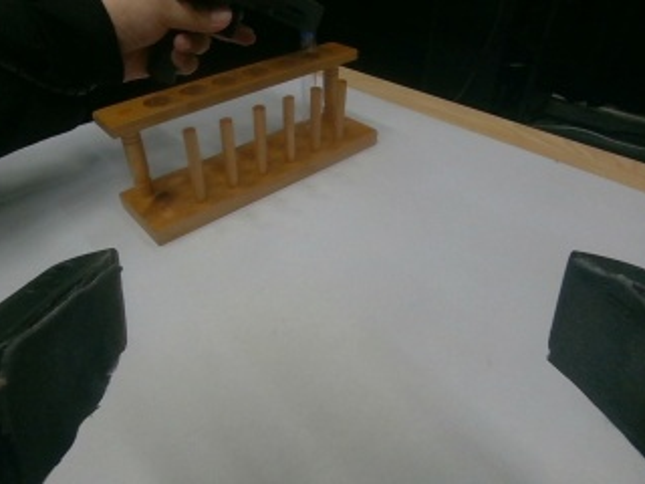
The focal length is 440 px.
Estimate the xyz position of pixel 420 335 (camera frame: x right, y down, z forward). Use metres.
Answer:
(0.057, 0.055, 0.260)

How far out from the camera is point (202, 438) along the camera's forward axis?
208mm

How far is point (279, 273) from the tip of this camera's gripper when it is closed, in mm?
188

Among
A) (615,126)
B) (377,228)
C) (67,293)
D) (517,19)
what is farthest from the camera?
(615,126)

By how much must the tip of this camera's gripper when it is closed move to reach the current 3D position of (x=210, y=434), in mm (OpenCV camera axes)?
(-56, 86, 97)

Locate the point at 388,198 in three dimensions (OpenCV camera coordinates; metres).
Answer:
(0.054, -0.036, 0.369)

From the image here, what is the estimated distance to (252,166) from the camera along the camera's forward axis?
37.7cm

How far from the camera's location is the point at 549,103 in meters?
1.99

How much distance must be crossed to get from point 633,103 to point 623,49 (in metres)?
0.23

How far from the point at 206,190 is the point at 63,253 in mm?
116

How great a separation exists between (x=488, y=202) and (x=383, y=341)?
0.570ft

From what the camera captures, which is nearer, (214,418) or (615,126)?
(214,418)

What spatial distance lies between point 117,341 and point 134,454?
152mm

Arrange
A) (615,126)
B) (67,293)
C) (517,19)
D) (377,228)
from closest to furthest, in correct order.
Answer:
(67,293) < (377,228) < (517,19) < (615,126)

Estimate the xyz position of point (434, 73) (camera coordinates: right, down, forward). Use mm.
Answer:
(377, -572, 1514)

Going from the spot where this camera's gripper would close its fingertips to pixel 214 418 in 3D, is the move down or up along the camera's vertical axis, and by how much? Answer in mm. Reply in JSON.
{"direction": "down", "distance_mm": 80}

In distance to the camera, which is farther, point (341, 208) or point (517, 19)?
point (517, 19)

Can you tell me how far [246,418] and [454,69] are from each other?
151.1cm

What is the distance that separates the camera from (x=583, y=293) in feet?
0.28

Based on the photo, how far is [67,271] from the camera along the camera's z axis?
0.07 meters

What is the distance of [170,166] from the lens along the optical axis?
0.41 metres

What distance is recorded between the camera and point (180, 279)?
29.1 cm

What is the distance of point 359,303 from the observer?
27.8cm

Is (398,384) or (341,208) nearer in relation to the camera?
(398,384)

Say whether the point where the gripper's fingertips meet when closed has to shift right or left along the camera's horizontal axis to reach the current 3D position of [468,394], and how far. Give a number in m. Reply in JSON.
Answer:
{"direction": "right", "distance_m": 0.075}

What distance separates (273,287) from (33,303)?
22.5cm

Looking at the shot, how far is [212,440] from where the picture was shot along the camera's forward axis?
20.8cm
